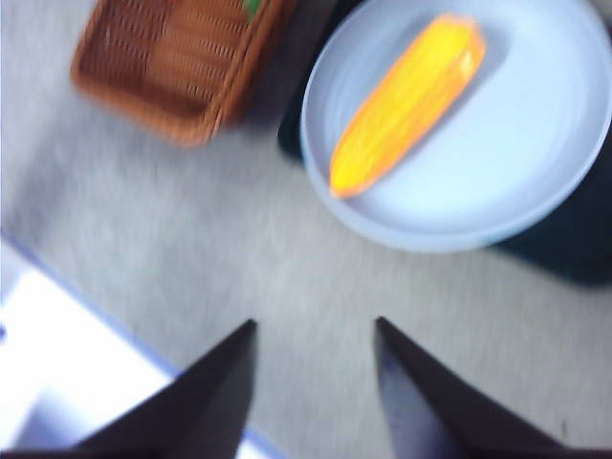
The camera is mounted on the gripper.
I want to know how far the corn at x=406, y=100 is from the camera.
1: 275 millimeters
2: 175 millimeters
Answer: 1
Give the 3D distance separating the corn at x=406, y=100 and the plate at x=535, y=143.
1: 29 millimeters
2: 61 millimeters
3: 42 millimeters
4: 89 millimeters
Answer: 4
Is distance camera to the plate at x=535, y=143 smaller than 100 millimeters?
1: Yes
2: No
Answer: 2
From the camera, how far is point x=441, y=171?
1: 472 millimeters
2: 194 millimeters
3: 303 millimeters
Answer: 3
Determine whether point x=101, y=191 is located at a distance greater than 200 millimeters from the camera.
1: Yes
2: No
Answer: 1
